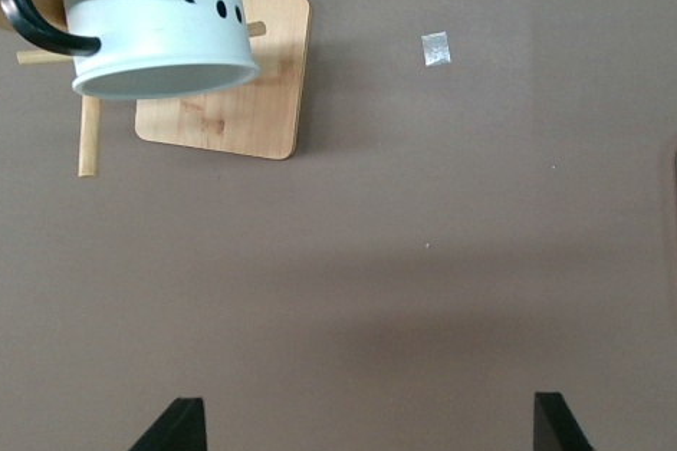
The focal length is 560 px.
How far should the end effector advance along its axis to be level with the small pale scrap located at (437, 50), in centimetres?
39.2 centimetres.

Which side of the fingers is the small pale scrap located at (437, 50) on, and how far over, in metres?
Right by 0.038 metres.

